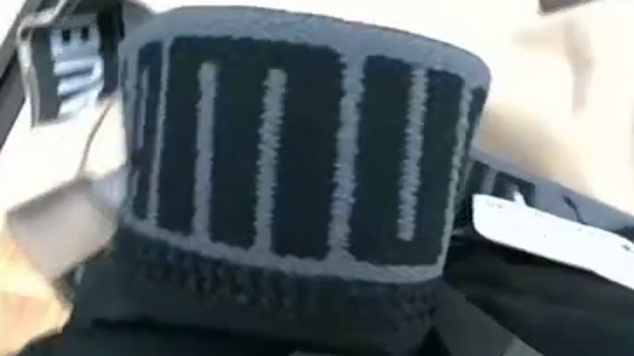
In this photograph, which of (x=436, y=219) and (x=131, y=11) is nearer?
(x=436, y=219)

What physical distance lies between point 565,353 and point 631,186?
0.092 metres

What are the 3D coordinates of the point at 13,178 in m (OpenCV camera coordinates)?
(-0.126, 0.000, 0.240)

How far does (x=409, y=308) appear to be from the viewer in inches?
3.09

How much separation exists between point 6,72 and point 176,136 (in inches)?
8.84

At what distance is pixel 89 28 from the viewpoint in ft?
0.819

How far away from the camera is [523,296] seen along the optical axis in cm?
12.5

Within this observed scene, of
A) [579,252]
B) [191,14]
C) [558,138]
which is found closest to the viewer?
[191,14]

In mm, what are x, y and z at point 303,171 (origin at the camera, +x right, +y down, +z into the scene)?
(-2, -1, 74)

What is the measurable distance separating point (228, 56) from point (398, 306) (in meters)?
0.040

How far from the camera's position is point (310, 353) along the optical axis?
70mm

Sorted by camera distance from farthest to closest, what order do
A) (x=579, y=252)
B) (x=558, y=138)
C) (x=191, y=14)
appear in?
1. (x=558, y=138)
2. (x=579, y=252)
3. (x=191, y=14)

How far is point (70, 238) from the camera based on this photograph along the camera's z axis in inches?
8.78

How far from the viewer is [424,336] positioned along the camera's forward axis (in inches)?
3.10

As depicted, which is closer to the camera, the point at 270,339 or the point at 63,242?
the point at 270,339

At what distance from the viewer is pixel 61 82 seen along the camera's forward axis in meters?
0.245

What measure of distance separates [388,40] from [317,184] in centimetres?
2.0

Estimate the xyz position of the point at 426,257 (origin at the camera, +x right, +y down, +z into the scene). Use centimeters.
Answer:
(1.5, 1.1, 7.9)

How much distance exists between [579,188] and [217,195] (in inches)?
5.71

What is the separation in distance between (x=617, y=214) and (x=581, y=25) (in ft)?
0.249

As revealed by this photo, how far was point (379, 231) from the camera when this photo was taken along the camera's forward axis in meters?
0.076

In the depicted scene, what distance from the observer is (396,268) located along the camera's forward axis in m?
0.077
